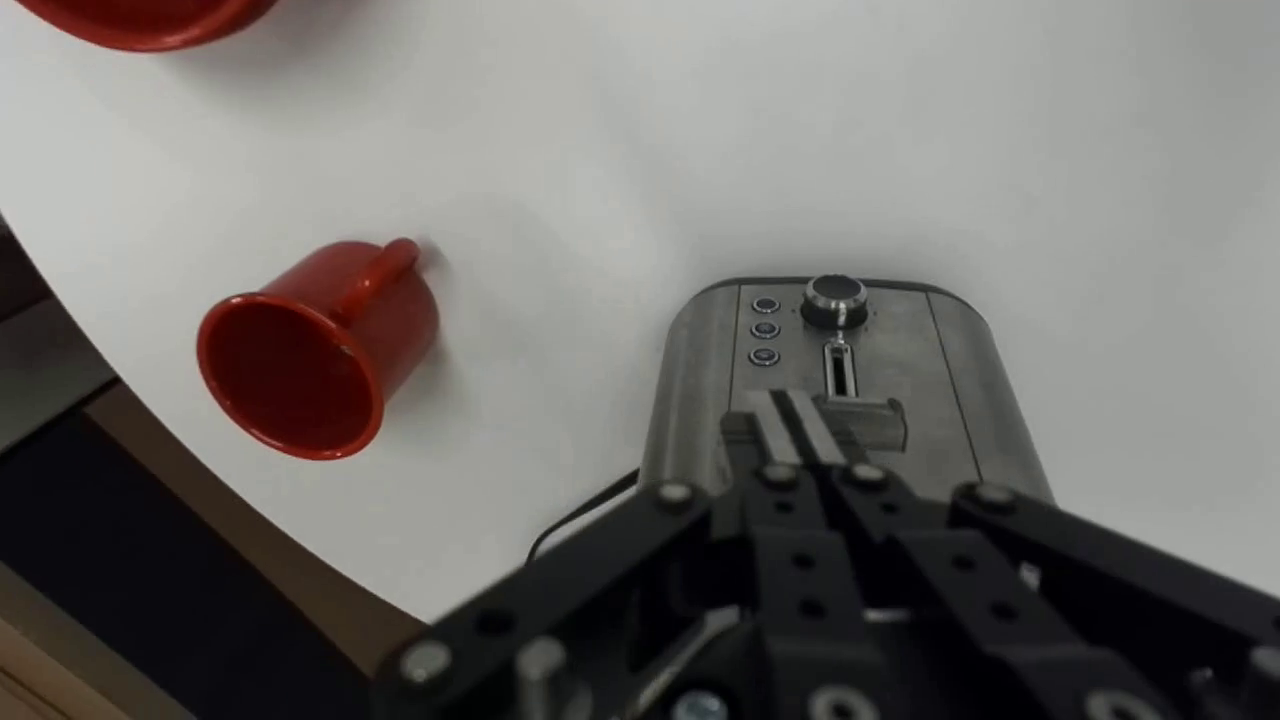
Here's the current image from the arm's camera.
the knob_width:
2.5 cm.
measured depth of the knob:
30.2 cm.
